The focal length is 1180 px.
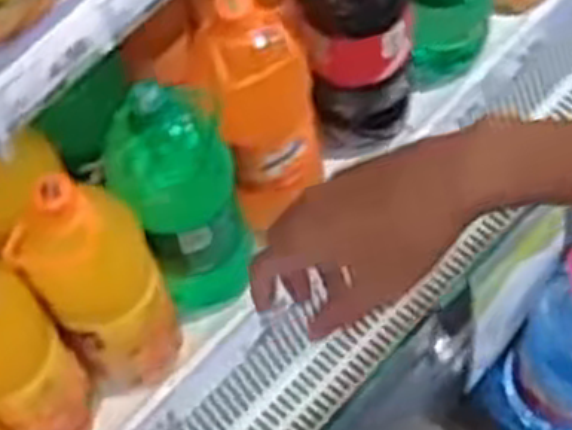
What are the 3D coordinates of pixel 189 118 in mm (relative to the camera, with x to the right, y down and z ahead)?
(-74, -74, 926)

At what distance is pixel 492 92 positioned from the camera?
4.249 feet

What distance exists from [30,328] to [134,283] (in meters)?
0.090

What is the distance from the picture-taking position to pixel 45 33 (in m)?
0.831

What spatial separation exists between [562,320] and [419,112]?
27.5 centimetres

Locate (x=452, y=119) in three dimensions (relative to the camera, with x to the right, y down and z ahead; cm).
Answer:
(18.0, -10.2, 127.3)

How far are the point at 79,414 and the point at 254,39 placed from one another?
1.217ft

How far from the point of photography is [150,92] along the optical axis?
2.990 ft

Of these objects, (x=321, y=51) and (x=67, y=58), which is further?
(x=321, y=51)

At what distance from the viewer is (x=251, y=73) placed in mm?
987

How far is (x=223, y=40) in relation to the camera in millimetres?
969

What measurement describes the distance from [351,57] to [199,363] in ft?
1.076

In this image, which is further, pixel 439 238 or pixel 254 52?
pixel 254 52

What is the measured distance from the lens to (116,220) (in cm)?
93.1

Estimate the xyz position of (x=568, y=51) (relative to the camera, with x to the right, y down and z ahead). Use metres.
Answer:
(0.317, -0.183, 1.323)

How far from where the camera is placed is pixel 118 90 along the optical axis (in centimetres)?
105.1

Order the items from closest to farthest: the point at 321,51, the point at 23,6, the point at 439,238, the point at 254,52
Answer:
the point at 439,238 → the point at 23,6 → the point at 254,52 → the point at 321,51

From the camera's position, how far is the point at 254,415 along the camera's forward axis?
4.027 ft

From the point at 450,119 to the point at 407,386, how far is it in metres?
0.289

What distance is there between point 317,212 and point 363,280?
43 mm

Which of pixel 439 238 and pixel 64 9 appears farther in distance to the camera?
pixel 64 9

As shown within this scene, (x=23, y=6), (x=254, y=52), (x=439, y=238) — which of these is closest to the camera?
(x=439, y=238)

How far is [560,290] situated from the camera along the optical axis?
1.254 m
